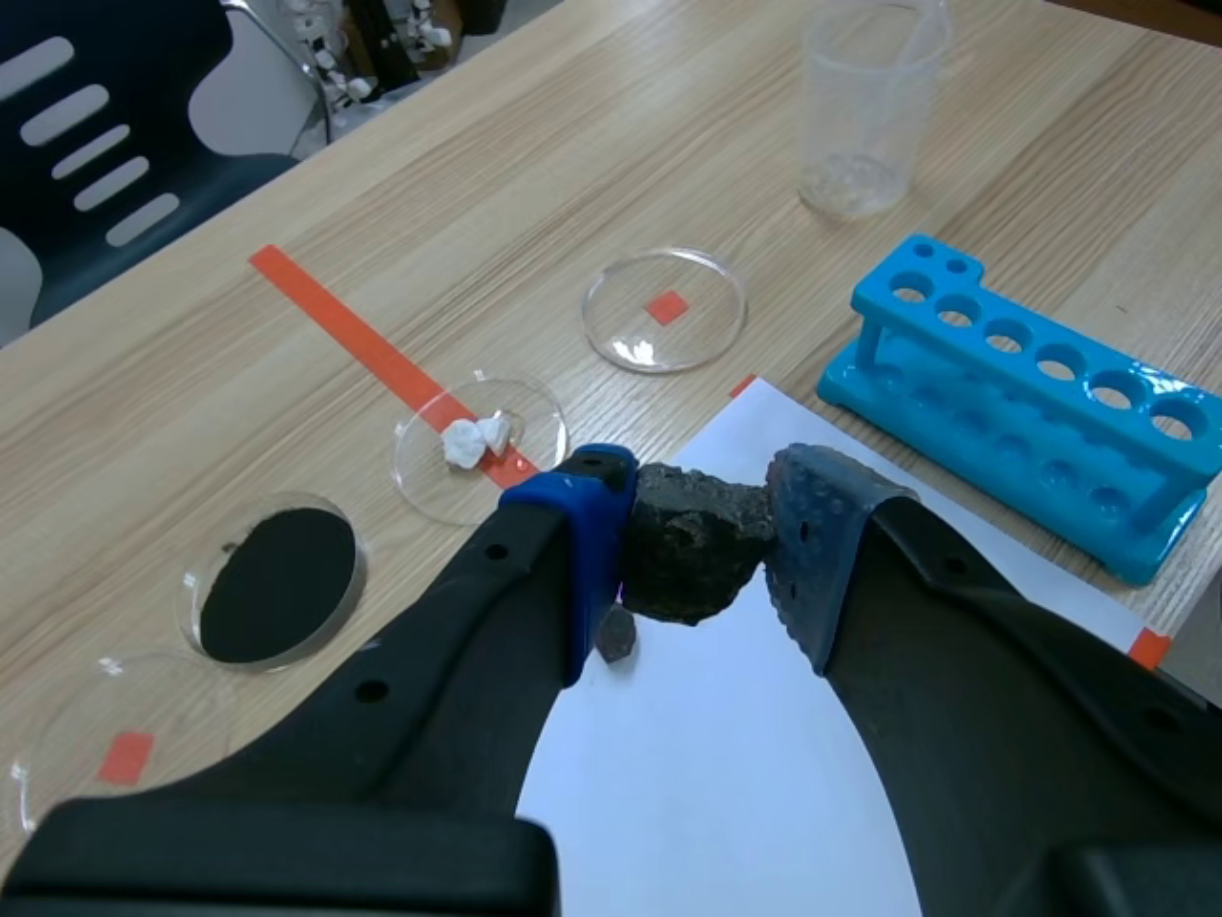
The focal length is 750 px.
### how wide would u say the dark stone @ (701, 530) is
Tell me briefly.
About 0.022 m.

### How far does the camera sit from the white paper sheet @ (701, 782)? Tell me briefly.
Looks like 0.290 m.

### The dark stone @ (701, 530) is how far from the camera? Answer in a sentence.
The depth is 0.119 m.

